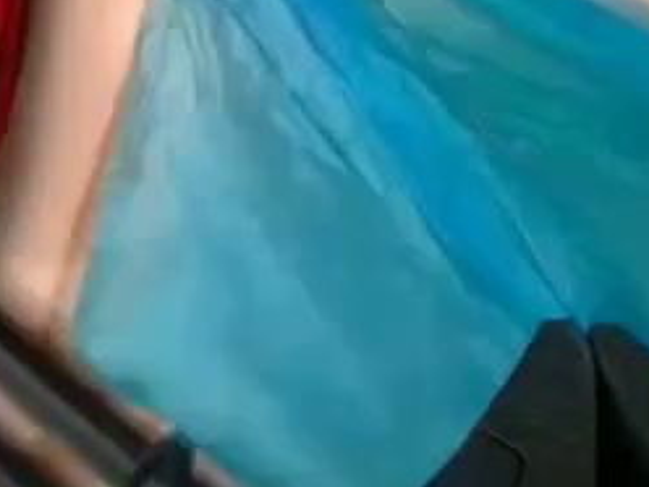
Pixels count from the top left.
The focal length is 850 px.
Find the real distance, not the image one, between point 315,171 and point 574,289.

approximately 10.7 centimeters

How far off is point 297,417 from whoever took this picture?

approximately 32.6 centimeters

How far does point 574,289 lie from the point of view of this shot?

approximately 25.3 centimeters

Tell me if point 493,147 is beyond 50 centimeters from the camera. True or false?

false

